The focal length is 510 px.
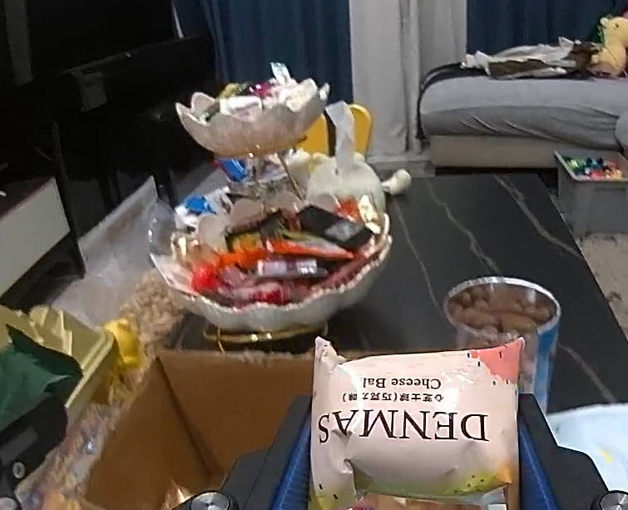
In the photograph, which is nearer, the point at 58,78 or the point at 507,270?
the point at 507,270

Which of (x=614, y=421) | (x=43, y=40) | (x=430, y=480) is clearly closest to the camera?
(x=430, y=480)

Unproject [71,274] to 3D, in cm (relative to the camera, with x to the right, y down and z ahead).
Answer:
(-92.5, 6.5, 178.7)

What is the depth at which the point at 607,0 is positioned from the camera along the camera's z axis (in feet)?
6.845

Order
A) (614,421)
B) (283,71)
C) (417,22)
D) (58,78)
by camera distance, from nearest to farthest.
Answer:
(614,421)
(283,71)
(58,78)
(417,22)

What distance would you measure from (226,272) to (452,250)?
0.367 metres

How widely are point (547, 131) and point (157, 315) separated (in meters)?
1.560

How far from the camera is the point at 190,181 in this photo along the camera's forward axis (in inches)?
92.75

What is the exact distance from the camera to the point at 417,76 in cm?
241.2

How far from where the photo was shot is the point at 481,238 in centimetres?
79.7

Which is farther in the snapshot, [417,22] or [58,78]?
[417,22]

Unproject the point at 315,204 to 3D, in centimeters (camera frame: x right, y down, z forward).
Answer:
(0.2, -7.0, 71.2)

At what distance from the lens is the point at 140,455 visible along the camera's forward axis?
33.2 centimetres

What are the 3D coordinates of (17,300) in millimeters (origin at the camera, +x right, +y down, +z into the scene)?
(-965, 135, 1453)

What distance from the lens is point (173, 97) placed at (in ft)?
7.198

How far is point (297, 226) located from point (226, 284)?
0.133 meters

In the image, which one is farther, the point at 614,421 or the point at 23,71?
the point at 23,71

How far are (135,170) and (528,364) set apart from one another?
2026mm

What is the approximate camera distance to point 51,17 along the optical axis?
1670 millimetres

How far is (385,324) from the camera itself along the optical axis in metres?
0.627

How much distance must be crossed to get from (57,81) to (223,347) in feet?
4.479

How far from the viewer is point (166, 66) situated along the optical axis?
6.975 ft

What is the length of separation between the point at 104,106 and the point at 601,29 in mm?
2275
